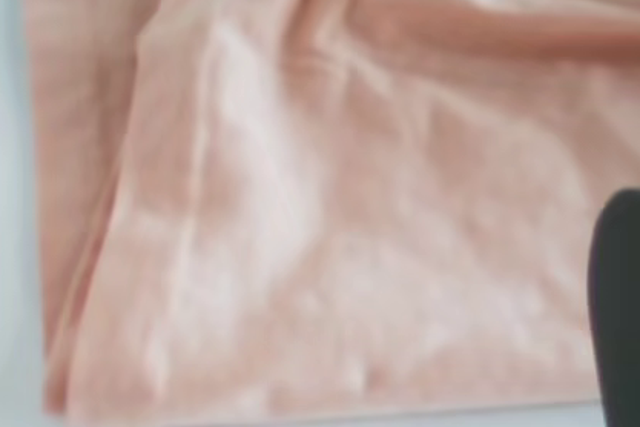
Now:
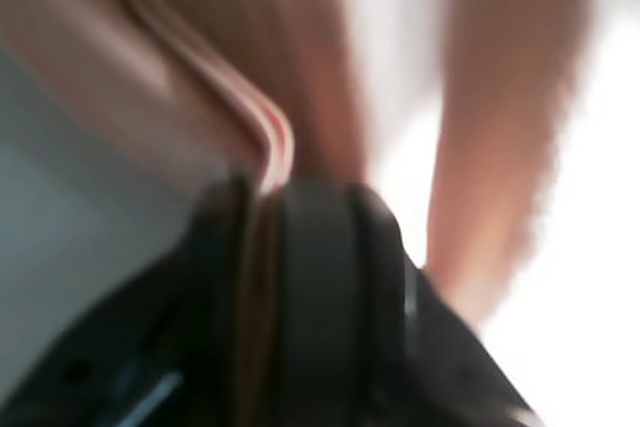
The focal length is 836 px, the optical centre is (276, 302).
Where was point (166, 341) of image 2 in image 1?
on the gripper
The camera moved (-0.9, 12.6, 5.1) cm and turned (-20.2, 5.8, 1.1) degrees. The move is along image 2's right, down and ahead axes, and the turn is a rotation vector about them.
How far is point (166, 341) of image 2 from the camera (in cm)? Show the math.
In image 1: it moves with the camera, so can't triangulate
Depth ~ 9.1 cm
